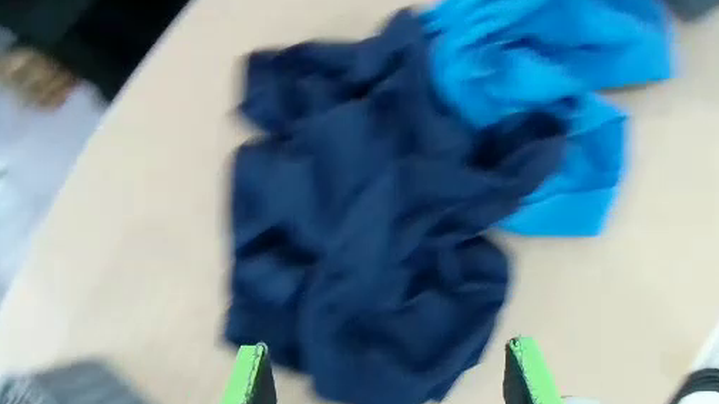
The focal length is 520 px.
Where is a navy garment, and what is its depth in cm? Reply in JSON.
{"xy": [369, 279], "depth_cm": 36.0}
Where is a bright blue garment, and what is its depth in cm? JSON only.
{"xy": [547, 23], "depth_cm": 38.3}
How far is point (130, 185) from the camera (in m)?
0.419
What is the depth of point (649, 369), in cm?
43.6
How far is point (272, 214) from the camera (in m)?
0.336
